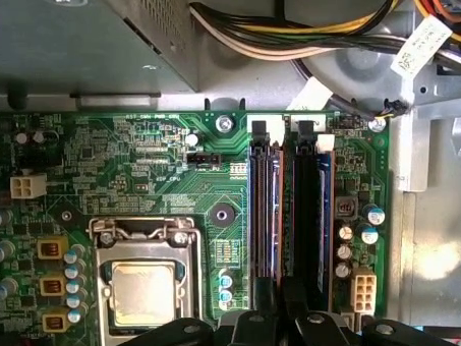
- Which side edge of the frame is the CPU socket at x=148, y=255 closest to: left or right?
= left
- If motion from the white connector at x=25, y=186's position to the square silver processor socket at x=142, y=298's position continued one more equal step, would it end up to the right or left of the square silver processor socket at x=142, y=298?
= right
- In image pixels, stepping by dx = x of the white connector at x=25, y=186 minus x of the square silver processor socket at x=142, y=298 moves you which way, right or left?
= left
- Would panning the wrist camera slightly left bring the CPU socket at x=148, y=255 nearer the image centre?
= yes
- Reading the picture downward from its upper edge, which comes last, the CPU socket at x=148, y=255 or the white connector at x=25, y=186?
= the CPU socket
